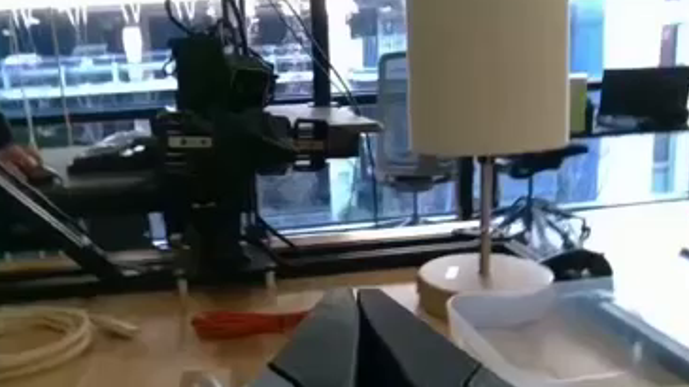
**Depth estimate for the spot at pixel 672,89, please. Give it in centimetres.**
roughly 274.6 cm

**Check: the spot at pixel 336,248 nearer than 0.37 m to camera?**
no

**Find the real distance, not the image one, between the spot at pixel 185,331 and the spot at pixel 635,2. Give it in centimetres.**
roughly 429.5 cm

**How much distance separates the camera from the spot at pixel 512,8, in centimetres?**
roughly 55.6 cm

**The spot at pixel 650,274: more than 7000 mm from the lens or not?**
no

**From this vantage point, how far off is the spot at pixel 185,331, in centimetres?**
roughly 62.1 cm

